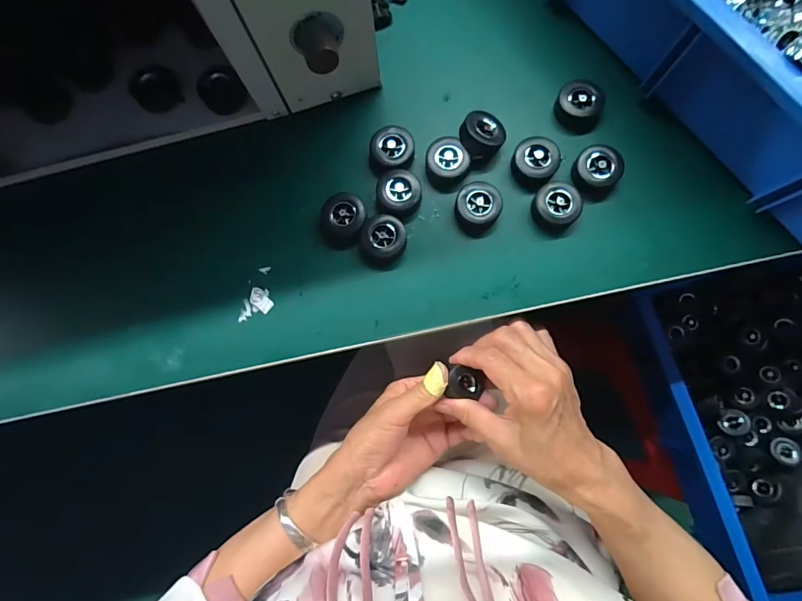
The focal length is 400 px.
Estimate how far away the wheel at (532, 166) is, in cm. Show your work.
Edge pixels: (534, 136), (534, 190)
True size ~ 4.5 cm
Size in the image = 190 - 136 = 54 px
Depth = focal length * true size / size in the image = 400 * 4.5 / 54 = 33.3 cm
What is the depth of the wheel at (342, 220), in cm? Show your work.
Edge pixels: (342, 192), (342, 248)
True size ~ 4.7 cm
Size in the image = 248 - 192 = 56 px
Depth = focal length * true size / size in the image = 400 * 4.7 / 56 = 33.6 cm
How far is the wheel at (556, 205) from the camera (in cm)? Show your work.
Edge pixels: (556, 182), (556, 234)
True size ~ 4.3 cm
Size in the image = 234 - 182 = 52 px
Depth = focal length * true size / size in the image = 400 * 4.3 / 52 = 33.1 cm
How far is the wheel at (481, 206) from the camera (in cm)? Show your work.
Edge pixels: (477, 181), (477, 236)
True size ~ 4.6 cm
Size in the image = 236 - 181 = 55 px
Depth = focal length * true size / size in the image = 400 * 4.6 / 55 = 33.5 cm
